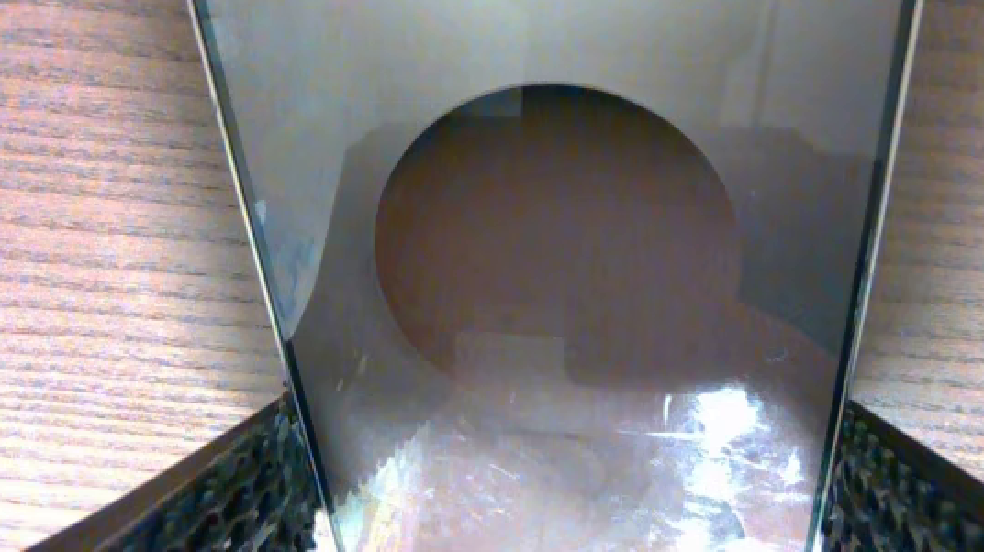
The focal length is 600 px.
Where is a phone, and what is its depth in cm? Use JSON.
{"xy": [560, 87], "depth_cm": 6.6}
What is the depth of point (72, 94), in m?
0.077
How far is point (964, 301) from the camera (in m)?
0.086
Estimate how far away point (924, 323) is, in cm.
8.8
